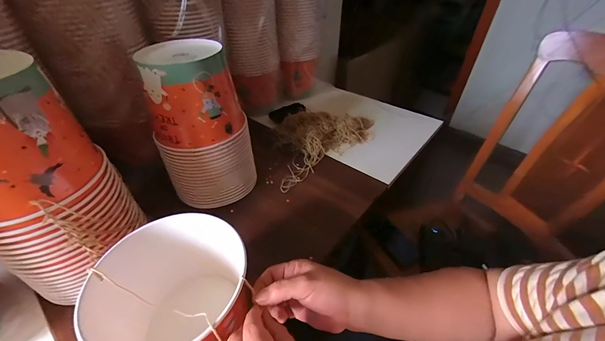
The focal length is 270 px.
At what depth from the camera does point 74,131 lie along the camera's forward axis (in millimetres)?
320

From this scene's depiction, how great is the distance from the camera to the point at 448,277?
13.45 inches

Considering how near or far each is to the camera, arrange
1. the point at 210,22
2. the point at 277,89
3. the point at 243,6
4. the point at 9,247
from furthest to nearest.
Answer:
the point at 277,89, the point at 243,6, the point at 210,22, the point at 9,247

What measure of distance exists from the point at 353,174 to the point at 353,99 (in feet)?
1.319

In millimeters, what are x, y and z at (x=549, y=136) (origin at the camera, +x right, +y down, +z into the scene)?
(696, -97, 758)

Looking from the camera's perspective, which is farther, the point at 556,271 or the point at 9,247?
the point at 9,247

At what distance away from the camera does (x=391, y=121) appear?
902 millimetres

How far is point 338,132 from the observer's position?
27.88 inches

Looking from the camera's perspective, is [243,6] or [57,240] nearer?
[57,240]

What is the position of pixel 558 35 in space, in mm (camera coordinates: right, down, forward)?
(692, -366, 728)

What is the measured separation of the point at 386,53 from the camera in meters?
0.951

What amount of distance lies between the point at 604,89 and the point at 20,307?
49.71 inches

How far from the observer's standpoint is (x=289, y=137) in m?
0.697

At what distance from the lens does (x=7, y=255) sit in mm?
316

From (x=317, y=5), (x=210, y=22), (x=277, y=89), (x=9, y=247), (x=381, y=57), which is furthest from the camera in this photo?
(x=381, y=57)

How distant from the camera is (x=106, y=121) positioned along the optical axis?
20.45 inches

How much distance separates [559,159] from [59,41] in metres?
1.171

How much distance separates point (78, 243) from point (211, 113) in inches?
9.65

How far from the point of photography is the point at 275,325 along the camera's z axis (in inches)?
10.56

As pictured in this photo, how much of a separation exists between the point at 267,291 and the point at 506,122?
2.897 ft

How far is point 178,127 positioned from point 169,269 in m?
0.210

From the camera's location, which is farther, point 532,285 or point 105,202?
point 105,202

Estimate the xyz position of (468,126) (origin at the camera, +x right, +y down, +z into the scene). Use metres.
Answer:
(0.901, -0.239, 1.464)
